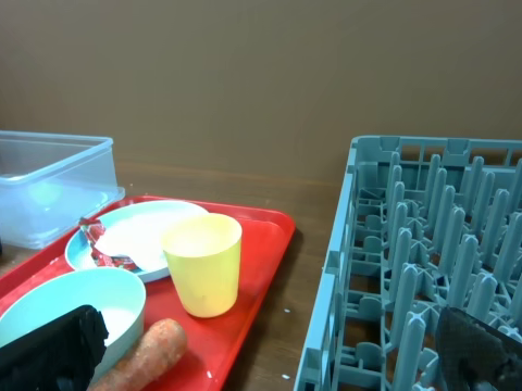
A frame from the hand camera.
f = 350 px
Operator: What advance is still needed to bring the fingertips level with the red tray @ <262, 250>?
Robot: About 306 millimetres, forward only.
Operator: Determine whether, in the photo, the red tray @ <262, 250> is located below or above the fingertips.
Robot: In the photo, the red tray @ <262, 250> is above the fingertips.
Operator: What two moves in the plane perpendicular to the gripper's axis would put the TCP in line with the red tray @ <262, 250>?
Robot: It's 10 millimetres to the left and 179 millimetres down.
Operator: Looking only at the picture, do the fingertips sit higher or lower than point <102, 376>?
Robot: The fingertips are higher in the picture.
